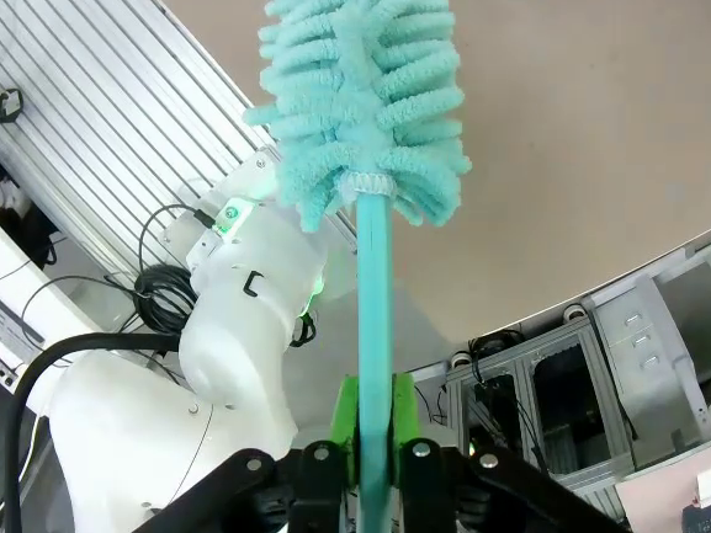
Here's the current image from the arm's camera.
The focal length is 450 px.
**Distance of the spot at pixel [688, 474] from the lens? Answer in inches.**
33.5 in.

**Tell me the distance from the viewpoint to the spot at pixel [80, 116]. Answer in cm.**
53.1 cm.

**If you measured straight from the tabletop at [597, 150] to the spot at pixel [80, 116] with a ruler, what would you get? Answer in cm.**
65.1 cm.

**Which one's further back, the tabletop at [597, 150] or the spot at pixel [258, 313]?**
The spot at pixel [258, 313].

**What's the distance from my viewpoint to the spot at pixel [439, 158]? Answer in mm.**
123 mm.

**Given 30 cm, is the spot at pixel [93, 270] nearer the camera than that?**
Nope.

